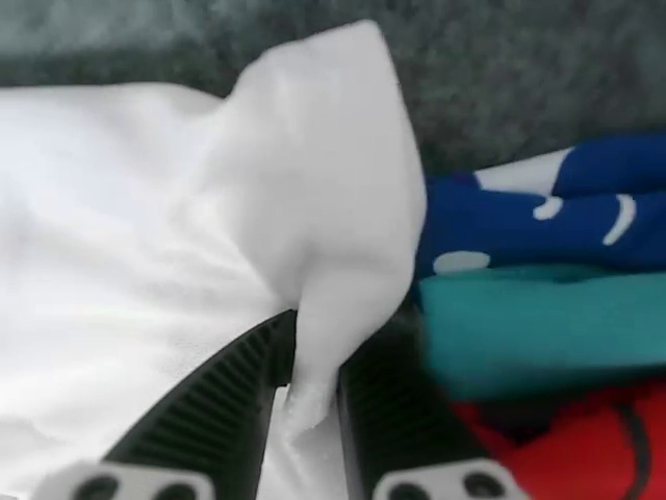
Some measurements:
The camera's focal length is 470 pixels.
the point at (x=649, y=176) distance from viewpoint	9.0 cm
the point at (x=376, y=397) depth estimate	9.8 cm
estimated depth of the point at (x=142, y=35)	9.2 cm
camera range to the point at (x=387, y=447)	8.5 cm
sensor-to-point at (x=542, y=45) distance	8.8 cm
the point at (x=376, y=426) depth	9.0 cm
